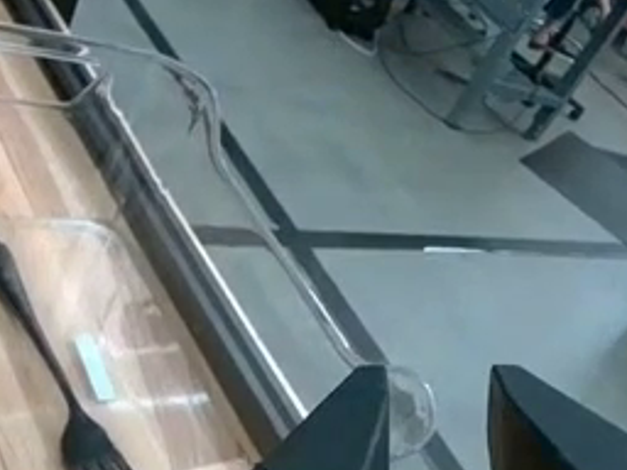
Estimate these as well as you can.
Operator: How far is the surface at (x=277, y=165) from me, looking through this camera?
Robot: About 2.43 m.
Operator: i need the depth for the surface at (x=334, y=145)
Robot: It's about 2.71 m away.
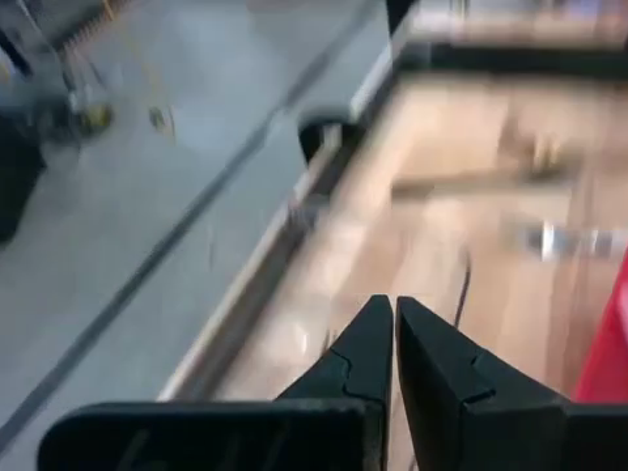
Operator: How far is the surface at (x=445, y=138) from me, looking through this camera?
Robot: About 0.44 m.
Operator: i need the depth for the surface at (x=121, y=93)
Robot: It's about 2.73 m away.
